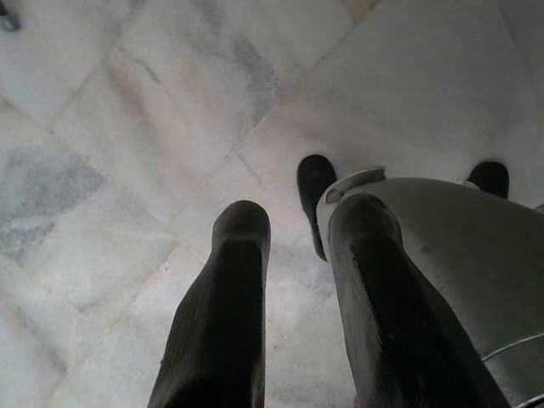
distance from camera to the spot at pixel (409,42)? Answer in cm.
52.5 cm.
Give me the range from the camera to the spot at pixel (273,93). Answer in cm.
54.8 cm.
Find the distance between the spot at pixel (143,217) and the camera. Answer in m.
0.593 m.
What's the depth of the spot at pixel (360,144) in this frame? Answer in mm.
554 mm.
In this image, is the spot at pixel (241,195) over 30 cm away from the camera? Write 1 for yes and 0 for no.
1
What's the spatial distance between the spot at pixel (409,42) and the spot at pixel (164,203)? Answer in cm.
45.4 cm.
